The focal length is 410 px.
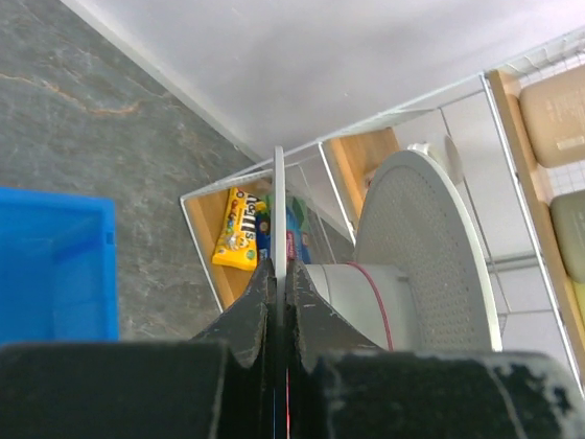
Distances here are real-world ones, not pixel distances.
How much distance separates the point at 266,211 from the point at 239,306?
0.535 meters

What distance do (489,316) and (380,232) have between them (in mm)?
101

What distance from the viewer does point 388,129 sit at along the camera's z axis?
0.576 m

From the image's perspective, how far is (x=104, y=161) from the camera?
0.498 meters

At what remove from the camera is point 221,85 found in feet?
2.056

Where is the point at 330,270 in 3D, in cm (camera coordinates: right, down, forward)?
(1.8, 2.3, 19.0)

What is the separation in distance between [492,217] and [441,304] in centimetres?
76.2

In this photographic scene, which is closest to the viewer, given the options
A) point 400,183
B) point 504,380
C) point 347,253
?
point 504,380

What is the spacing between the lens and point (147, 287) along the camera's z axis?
50.3cm

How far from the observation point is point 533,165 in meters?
0.374

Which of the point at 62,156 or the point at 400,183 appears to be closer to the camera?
the point at 400,183

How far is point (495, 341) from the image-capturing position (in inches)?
4.62

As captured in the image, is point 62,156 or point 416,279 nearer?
point 416,279

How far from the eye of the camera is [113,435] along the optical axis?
29mm

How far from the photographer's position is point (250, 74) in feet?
1.988

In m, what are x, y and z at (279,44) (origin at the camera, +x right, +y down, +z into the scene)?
(-0.018, -0.240, 0.558)

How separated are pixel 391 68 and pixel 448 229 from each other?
48.3cm

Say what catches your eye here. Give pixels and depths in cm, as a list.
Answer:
- shelf (357,166): 46.6 cm
- spool (423,251): 16.7 cm
